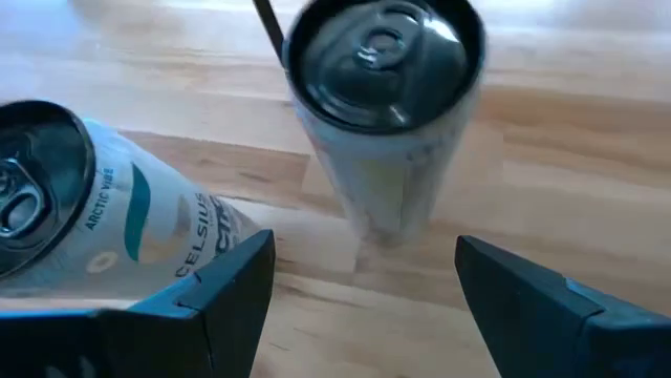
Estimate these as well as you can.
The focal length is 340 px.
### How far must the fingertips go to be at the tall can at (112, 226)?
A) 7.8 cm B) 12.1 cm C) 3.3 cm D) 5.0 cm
A

